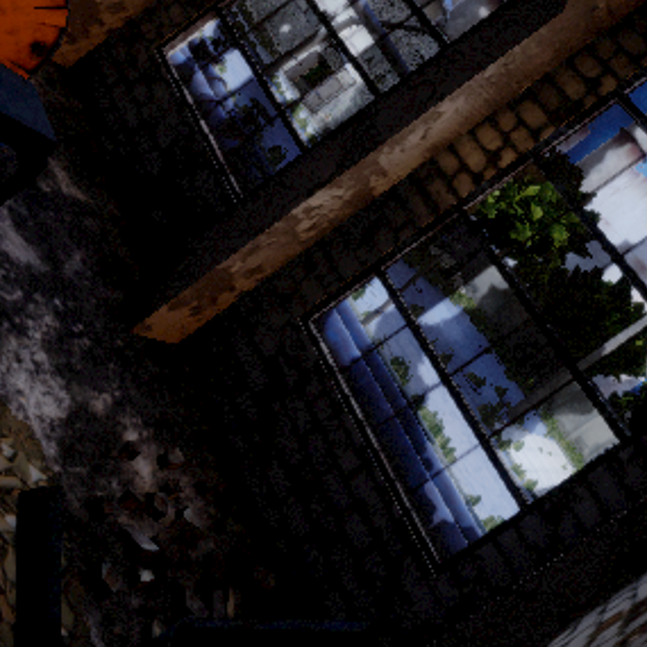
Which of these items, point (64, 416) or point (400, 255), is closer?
point (64, 416)

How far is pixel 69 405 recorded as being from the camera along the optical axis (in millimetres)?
6567

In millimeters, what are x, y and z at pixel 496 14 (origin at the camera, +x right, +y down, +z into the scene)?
(1952, -3523, 7641)

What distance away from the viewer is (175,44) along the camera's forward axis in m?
9.68

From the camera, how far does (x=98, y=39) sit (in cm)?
1007

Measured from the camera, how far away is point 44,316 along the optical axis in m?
6.86

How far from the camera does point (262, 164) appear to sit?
13.8 meters

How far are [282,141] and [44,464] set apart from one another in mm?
20648

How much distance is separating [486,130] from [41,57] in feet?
14.1

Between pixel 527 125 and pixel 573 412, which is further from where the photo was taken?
pixel 573 412

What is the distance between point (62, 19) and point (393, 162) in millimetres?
3306

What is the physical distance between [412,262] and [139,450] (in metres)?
27.7

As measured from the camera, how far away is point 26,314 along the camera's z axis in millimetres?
6666

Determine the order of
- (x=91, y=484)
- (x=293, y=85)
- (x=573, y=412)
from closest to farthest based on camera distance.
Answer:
(x=91, y=484)
(x=293, y=85)
(x=573, y=412)

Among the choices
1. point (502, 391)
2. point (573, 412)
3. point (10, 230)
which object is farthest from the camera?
point (573, 412)

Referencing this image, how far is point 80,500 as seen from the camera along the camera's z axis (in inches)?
241

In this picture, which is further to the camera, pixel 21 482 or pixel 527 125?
pixel 527 125

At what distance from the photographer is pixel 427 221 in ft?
24.7

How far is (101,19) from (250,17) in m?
31.9

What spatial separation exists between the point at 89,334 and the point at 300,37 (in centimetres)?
3492

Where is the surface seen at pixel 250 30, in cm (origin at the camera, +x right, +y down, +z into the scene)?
(-385, -1577, 3753)

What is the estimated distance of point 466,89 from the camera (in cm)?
684

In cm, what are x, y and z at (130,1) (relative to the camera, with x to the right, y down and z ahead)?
(-261, -444, 972)
